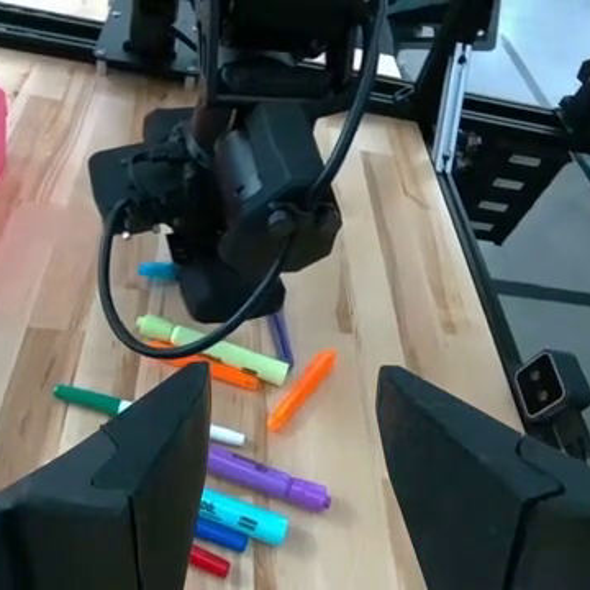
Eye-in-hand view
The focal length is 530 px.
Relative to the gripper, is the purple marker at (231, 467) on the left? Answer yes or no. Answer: yes
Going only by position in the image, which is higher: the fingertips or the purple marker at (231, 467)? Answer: the fingertips
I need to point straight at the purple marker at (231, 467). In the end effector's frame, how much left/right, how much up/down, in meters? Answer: 0.026 m to the left, 0.169 m down
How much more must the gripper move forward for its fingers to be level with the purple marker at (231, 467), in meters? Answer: 0.196 m
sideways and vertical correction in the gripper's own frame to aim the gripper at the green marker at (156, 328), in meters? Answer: 0.088 m to the left, 0.106 m down
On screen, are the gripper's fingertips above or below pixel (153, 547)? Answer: above
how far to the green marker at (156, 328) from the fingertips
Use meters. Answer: 0.314 m
